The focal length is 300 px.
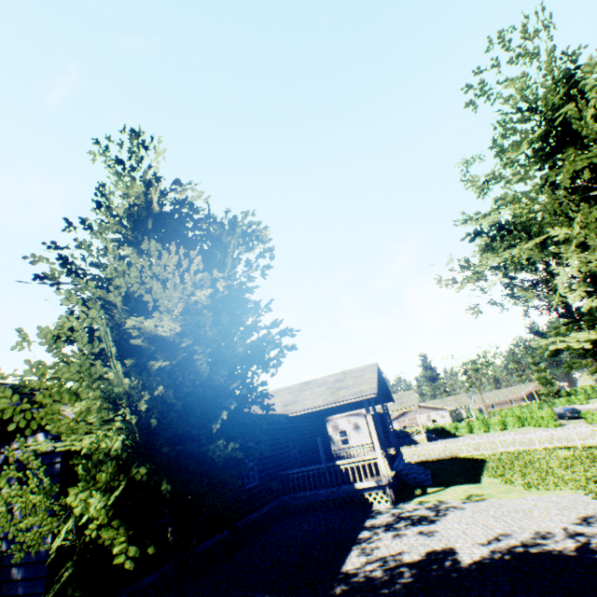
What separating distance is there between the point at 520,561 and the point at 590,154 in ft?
27.8

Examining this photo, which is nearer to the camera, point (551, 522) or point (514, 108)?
point (514, 108)

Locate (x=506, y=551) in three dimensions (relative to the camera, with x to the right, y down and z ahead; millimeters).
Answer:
(5019, 6125, 7219)

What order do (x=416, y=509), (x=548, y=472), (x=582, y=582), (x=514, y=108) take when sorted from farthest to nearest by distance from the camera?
(x=548, y=472) → (x=416, y=509) → (x=582, y=582) → (x=514, y=108)

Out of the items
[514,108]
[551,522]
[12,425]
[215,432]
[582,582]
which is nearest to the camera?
[12,425]

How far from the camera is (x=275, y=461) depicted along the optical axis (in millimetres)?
14367

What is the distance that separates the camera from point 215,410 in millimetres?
3521

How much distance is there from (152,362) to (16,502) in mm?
1624

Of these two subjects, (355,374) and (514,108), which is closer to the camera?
(514,108)

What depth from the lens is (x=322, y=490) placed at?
43.5 ft

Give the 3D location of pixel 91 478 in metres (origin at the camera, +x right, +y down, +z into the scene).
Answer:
(-2.07, 1.80, 2.98)

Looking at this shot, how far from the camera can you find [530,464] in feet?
55.5

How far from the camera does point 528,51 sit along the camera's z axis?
319 cm

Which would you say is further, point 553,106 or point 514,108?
point 514,108

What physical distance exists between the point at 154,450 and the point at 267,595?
607 centimetres

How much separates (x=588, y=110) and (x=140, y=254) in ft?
18.9

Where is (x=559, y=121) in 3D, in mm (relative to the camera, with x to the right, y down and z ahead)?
(3125, -2119, 3578)

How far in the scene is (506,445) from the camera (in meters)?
25.2

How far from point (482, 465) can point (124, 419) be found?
22.0 metres

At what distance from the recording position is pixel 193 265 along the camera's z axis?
363cm

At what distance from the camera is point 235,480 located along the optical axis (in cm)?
327

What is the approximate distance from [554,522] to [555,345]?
352 inches

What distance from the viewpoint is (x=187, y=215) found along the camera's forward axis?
4871 mm
